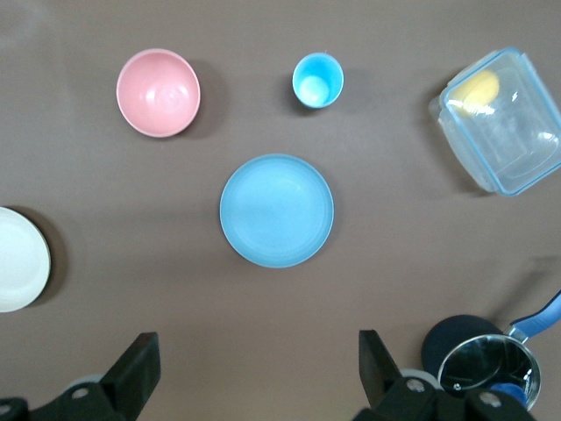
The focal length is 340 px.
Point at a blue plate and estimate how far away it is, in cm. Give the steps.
Location: (277, 201)
Endpoints: (220, 211), (333, 211)
Size in the image = 333 - 220 = 113 px
True size ≈ 20.2 cm
Depth = focal length × true size / size in the image = 340 × 20.2 / 113 = 60.8 cm
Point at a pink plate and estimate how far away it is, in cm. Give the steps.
Location: (159, 89)
Endpoints: (158, 49), (158, 137)
Size in the image = 137 - 49 = 88 px
True size ≈ 14.2 cm
Depth = focal length × true size / size in the image = 340 × 14.2 / 88 = 54.9 cm
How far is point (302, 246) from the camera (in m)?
0.62
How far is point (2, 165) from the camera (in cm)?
62.2
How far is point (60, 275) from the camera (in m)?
0.65
